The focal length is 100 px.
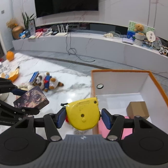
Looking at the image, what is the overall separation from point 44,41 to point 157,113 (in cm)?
178.8

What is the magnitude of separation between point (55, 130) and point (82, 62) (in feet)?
4.176

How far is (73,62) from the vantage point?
1.310 metres

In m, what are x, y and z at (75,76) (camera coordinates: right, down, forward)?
(-0.038, -0.033, 0.446)

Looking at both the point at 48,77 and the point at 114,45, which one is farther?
the point at 114,45

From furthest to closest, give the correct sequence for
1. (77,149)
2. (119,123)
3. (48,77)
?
1. (48,77)
2. (119,123)
3. (77,149)

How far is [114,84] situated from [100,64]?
969 mm

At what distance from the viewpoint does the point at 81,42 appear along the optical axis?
1.299 meters

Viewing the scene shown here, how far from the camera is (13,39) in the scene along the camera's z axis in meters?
1.839

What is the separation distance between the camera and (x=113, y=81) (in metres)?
0.307

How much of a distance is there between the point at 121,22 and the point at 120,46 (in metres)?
0.401

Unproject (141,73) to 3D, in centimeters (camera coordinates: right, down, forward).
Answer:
(19.4, -3.7, 28.6)

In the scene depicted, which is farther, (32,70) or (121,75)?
(32,70)

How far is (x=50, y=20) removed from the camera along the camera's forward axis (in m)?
1.428

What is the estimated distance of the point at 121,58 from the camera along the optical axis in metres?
1.211

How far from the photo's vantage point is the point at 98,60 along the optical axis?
4.349 ft

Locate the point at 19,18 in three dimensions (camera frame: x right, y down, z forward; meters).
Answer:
(-1.544, -1.600, 1.511)

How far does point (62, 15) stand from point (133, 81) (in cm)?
161.7

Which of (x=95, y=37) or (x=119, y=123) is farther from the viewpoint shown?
(x=95, y=37)

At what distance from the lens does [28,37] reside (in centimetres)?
165.2

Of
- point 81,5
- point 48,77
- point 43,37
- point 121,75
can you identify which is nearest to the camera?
point 121,75

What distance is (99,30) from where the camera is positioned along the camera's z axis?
4.402ft

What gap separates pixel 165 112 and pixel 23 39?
2.392 metres
